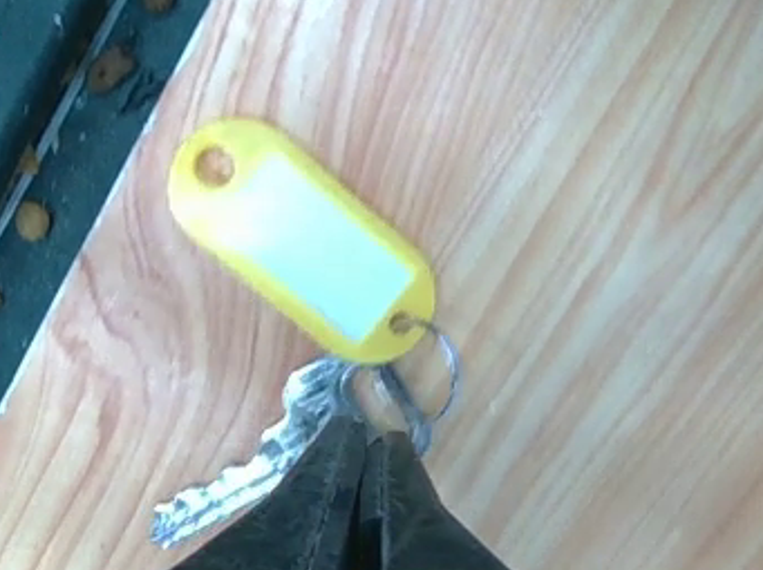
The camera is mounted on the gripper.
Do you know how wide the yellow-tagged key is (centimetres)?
2.2 cm

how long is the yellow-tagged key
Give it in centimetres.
5.0 cm

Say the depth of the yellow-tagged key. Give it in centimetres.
15.7 cm

